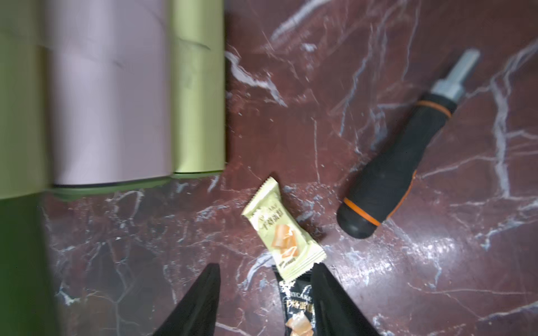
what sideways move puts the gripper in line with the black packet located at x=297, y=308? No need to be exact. right by 3 centimetres
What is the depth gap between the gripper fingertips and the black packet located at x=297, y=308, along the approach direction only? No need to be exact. 5 centimetres
